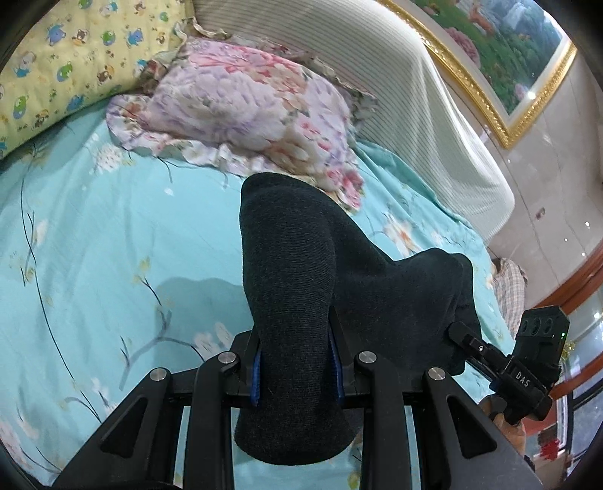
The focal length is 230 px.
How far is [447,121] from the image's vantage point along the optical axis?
0.43 metres

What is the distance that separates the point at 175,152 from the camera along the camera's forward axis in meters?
0.27

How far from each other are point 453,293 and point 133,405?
0.24 m

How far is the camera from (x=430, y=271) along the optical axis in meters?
0.17

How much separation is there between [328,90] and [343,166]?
152mm

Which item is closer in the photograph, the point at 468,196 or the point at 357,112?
the point at 357,112

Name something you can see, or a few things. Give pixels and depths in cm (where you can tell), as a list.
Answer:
- gold-framed painting (501, 57)
- pink floral pillow (245, 109): 29.0 cm
- yellow cartoon-print quilt (57, 64)
- striped headboard (415, 94): 38.3 cm
- turquoise floral bedsheet (113, 245): 17.4 cm
- dark charcoal pants (302, 271): 10.6 cm

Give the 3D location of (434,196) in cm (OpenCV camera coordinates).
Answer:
(41.6, -17.3, 59.3)

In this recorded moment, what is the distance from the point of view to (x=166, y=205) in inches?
9.09

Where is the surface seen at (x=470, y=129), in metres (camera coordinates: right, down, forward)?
(0.541, -0.387, 0.492)

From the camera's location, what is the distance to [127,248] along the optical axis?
7.18 inches

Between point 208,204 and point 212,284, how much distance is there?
0.10m

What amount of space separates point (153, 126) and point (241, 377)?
0.34 metres

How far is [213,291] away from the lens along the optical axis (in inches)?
8.39

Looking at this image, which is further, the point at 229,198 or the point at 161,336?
the point at 229,198

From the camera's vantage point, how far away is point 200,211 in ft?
0.82

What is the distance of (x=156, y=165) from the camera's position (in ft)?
0.81

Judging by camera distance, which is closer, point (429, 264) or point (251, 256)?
point (251, 256)
